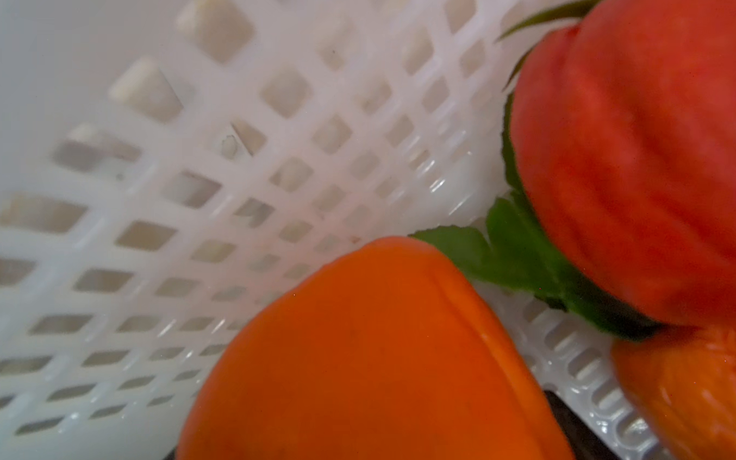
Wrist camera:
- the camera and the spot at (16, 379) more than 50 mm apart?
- yes
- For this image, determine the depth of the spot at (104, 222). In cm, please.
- Maybe 5.4 cm.
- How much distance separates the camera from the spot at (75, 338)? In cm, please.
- About 6.8 cm.
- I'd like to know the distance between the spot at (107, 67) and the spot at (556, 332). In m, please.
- Estimated: 0.119 m.
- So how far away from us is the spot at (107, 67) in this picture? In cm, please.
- Maybe 3.9 cm.
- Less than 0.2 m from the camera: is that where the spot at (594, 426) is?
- yes
